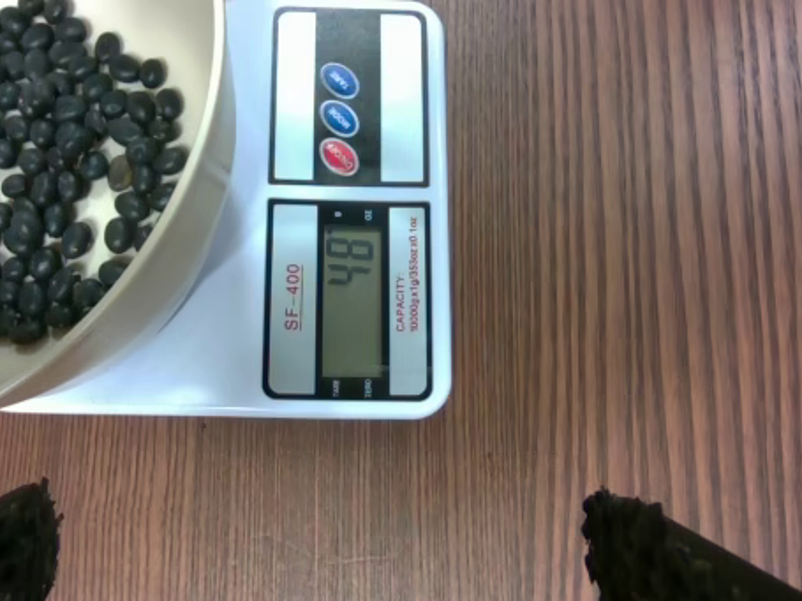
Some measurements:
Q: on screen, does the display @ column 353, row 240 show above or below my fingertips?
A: Above
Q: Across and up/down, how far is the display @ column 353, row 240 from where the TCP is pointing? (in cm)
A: Right 0.6cm, up 1.0cm
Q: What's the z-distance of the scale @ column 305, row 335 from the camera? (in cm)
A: 19.1cm
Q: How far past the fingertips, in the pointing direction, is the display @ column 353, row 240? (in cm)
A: 11.7cm
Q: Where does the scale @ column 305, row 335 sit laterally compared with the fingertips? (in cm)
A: Left 1.0cm
